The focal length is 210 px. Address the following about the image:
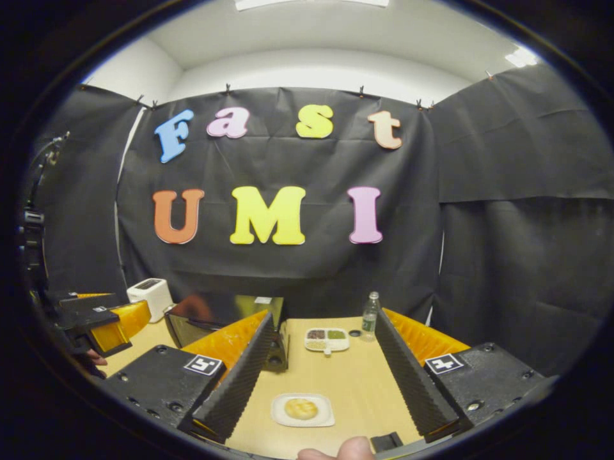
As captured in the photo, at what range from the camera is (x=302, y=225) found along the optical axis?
95.3cm

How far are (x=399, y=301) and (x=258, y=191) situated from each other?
955 millimetres

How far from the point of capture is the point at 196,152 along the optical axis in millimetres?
906

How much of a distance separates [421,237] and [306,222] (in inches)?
23.65

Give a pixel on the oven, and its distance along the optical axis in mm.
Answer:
(212,319), 451 mm

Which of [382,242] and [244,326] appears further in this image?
[382,242]

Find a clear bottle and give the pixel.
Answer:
(369, 316)

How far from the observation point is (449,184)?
87.4cm

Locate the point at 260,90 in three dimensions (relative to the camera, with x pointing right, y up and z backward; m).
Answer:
(-0.299, 0.950, -0.933)

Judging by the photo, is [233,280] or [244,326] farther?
[233,280]

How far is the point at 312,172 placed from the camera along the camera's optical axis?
38.32 inches

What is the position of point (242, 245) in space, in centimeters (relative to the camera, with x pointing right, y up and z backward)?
(-30.5, -8.2, -93.6)

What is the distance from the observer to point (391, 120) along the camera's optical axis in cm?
99.1

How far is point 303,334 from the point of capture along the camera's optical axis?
0.67 meters

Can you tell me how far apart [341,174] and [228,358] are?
991 mm

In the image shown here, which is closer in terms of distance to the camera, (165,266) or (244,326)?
(244,326)

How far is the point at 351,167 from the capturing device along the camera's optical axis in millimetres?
969

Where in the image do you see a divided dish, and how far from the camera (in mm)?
(327, 338), 628 mm

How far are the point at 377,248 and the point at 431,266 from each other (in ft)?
1.12

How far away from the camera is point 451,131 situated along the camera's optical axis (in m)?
0.81
